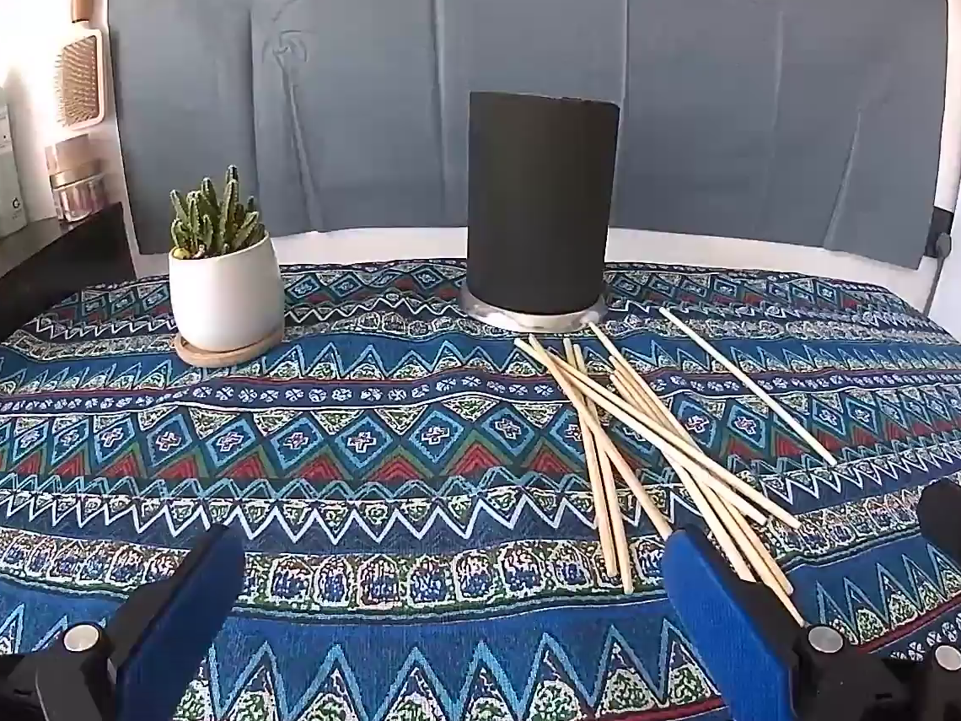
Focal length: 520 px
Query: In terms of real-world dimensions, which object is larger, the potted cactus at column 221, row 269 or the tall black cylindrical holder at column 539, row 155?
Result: The tall black cylindrical holder
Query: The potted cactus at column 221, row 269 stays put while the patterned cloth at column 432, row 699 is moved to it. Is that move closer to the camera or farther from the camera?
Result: Farther
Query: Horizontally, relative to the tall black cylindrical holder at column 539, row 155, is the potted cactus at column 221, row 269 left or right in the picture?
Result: Left
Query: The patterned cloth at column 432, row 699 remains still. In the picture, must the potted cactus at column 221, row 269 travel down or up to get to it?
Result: Down
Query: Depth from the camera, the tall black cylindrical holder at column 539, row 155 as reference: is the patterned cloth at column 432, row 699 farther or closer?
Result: Closer
